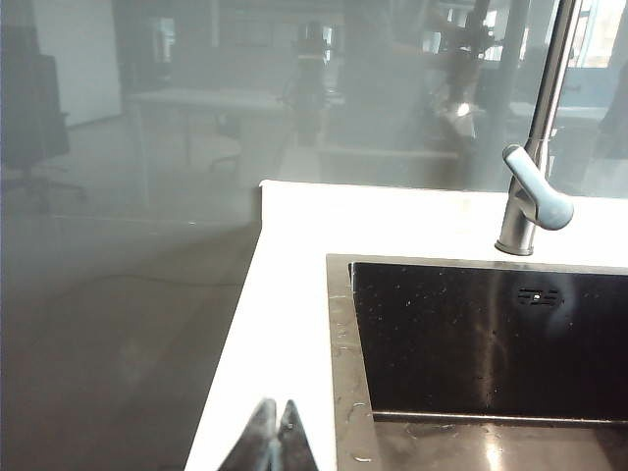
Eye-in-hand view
Any idea how far the surface at (598,100) is from the surface at (333,160)?
1: 0.204m
2: 0.358m
2: 0.358m
How far does the camera sit from the surface at (323,130)?
1: 0.391m
2: 0.167m
3: 0.599m
4: 0.255m
3: 0.599m
Which is closer to where the photo was taken from, the surface at (413,79) or the surface at (287,338)?
1: the surface at (287,338)
2: the surface at (413,79)
1: the surface at (287,338)
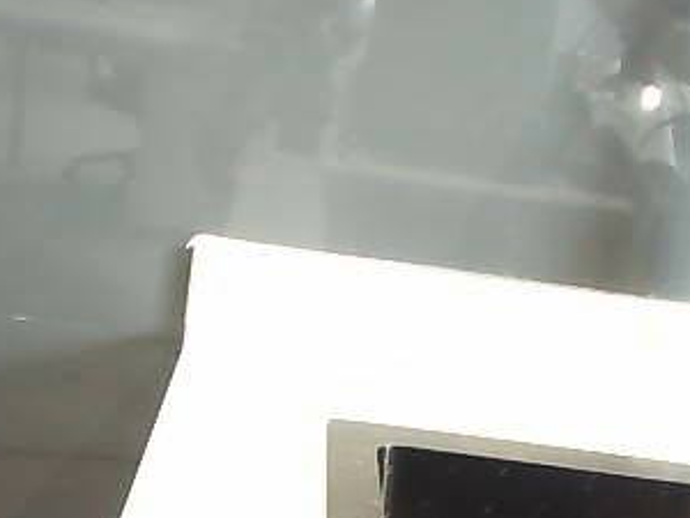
Any idea how far the surface at (385,445) is from the surface at (550,226)?
1: 0.206m
2: 0.144m
1: 0.206m
How far does the camera sit from the surface at (159,51)?
1: 1.437m
2: 0.932m
3: 2.214m
4: 0.605m
4: 0.605m
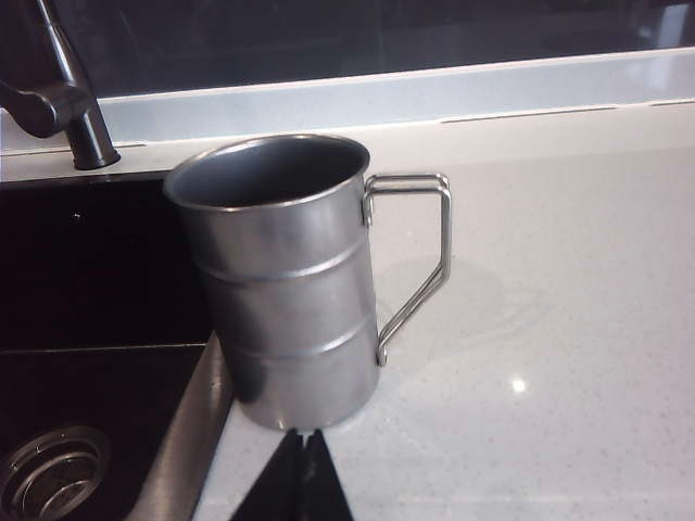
Any idea how far the surface at (345,259) is from the surface at (330,70)?
1: 0.225m
2: 0.441m
3: 0.867m
2: 0.441m
How far does the camera sit from the surface at (427,80)?
1: 1.041m
2: 1.996m
3: 0.543m
4: 3.829m
3: 0.543m
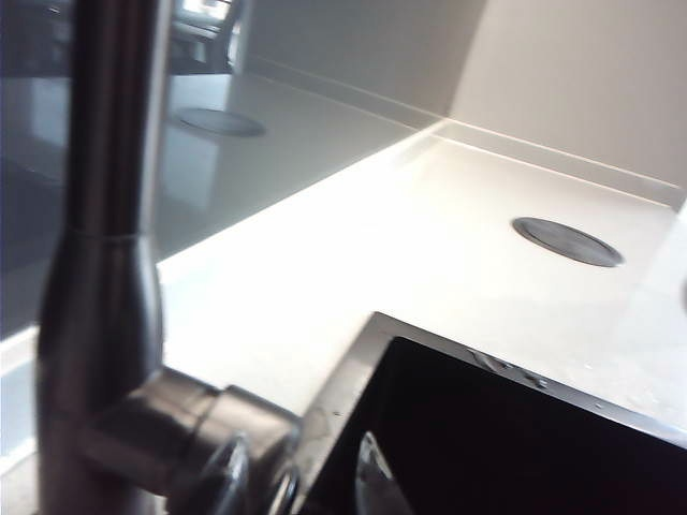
Any idea how far the surface at (91,441) is from the surface at (60,281)?
1: 0.030m
2: 0.055m
2: 0.055m
How far does the camera sit from the surface at (148,205)?
1: 0.711m
2: 0.326m
3: 0.149m
4: 0.068m
3: 0.149m
